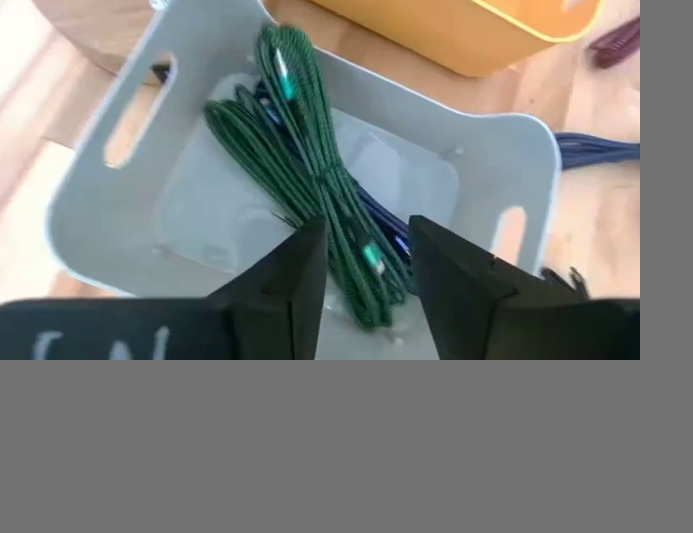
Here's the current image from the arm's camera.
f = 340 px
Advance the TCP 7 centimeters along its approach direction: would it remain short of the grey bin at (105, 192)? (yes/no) No.
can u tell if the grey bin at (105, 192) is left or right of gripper That's left.
